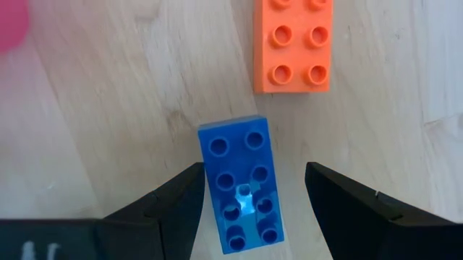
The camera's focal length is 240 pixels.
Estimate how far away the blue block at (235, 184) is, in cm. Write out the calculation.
True size ≈ 3.0 cm
Edge pixels: (210, 190), (275, 177)
Size in pixels = sqrt((275 - 210)^2 + (190 - 177)^2) = 66 px
Distance from the camera = focal length * true size / size in pixels = 240 * 3.0 / 66 = 10.9 cm
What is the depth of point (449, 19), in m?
0.12
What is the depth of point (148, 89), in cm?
11.0
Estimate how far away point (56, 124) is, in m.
0.11
